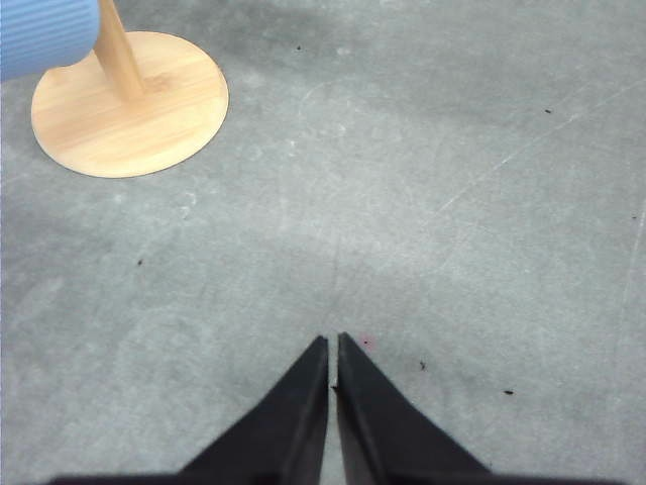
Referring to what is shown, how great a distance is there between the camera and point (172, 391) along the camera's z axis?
0.871ft

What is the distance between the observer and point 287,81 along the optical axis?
395 millimetres

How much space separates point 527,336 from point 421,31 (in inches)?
11.78

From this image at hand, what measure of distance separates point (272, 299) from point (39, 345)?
14.0cm

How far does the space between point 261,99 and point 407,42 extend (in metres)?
0.151

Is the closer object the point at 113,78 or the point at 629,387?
the point at 629,387

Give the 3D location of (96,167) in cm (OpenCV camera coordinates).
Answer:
(-17.0, -5.3, 33.1)

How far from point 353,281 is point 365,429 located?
0.227 metres

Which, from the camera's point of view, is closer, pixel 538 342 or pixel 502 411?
pixel 502 411

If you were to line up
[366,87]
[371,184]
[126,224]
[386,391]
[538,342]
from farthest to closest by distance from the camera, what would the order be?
[366,87] > [371,184] > [126,224] > [538,342] > [386,391]

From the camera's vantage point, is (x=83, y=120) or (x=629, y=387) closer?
(x=629, y=387)

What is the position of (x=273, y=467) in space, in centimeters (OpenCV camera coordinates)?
(-0.9, 3.4, 6.8)

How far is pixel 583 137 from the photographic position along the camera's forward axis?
37.9 cm

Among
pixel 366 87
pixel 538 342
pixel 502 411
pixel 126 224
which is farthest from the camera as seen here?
pixel 366 87

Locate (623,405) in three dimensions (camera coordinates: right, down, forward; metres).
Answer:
(0.175, 0.099, 0.275)

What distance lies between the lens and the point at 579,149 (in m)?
0.373

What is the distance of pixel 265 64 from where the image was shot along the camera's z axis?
0.404 meters

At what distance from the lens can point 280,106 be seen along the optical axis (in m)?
0.380

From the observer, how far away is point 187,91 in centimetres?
36.7

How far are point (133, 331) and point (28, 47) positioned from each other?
16.3 centimetres

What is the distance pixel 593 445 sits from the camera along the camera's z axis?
0.263 metres

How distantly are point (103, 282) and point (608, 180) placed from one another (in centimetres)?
37.6

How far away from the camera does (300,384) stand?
9.5cm
